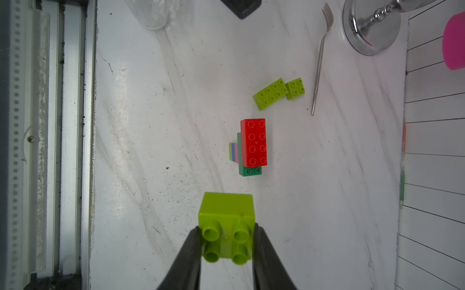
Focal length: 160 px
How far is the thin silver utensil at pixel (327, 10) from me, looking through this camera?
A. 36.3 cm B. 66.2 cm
A
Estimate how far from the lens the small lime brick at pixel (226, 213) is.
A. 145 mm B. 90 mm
B
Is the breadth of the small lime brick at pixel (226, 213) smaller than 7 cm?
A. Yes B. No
A
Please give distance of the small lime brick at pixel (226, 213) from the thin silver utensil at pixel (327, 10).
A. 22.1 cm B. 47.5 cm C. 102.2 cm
B
